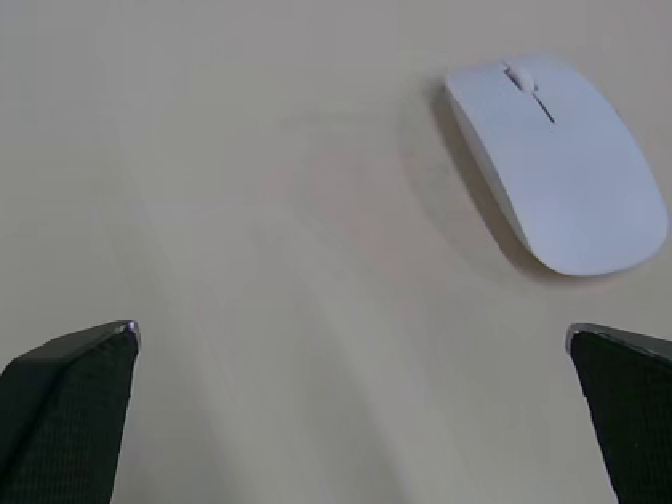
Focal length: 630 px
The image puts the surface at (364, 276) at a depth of 22.5 centimeters.
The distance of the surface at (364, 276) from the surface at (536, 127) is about 9.1 centimeters.
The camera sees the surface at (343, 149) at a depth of 26.3 centimeters.
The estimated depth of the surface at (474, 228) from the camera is 24.0 centimeters.
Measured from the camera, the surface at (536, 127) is 24.9 centimeters away.
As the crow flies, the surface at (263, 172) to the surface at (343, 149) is 3.5 centimeters.
